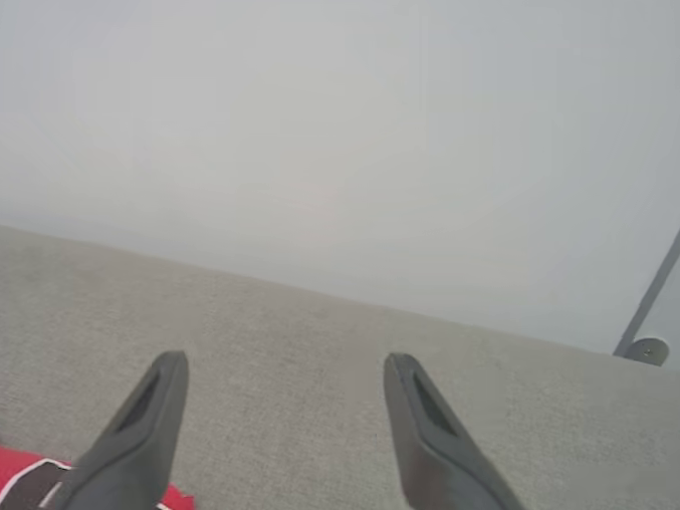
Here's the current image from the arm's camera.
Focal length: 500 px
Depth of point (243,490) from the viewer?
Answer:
The camera is 0.254 m from point (243,490).
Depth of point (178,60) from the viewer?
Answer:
The camera is 0.544 m from point (178,60).
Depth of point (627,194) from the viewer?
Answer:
The camera is 0.547 m from point (627,194).
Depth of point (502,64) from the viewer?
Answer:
The camera is 0.510 m from point (502,64).
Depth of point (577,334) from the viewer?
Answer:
The camera is 0.627 m from point (577,334).
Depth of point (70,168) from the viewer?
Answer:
The camera is 0.620 m from point (70,168).
